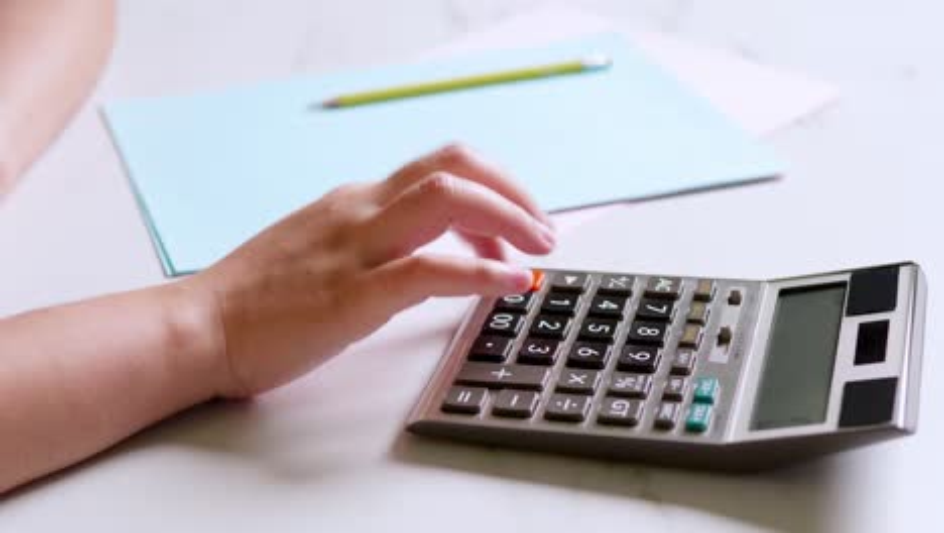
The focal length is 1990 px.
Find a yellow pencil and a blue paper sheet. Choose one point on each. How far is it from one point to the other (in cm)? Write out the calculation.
Yellow pencil: at (468, 81), depth ≈ 97.6 cm
Blue paper sheet: at (511, 126), depth ≈ 92.9 cm
Gap across the image ≈ 3.2 cm
Depth gap = 97.6 - 92.9 = 4.7 cm
Total distance = sqrt(gap across the image^2 + depth gap^2) = sqrt(3.2^2 + 4.7^2) = 5.7 cm
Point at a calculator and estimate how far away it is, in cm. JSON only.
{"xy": [686, 368], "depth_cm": 69.8}
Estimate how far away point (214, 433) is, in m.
0.72
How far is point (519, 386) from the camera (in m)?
0.70
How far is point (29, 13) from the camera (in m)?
0.99
